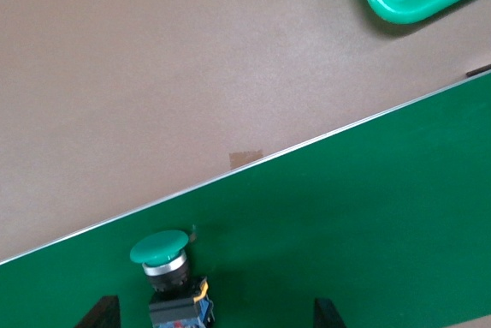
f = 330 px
the green tray near x=404, y=1/the round-capped green button near x=158, y=248 closer to jaws = round-capped green button
